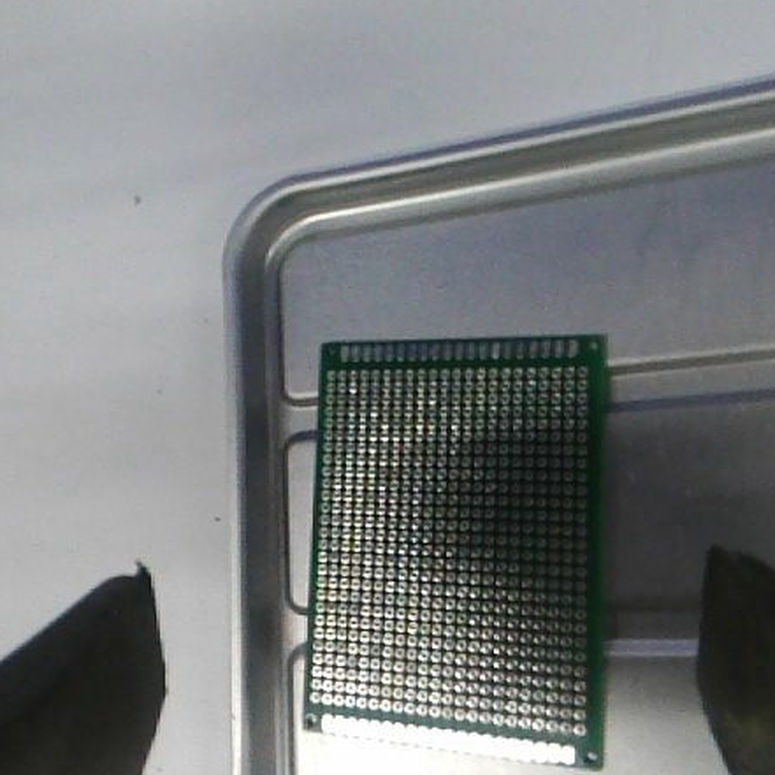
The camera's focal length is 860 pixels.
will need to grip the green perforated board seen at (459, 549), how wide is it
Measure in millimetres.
60 mm.
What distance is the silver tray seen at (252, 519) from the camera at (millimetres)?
187 mm.
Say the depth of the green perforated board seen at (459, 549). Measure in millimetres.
173 mm.
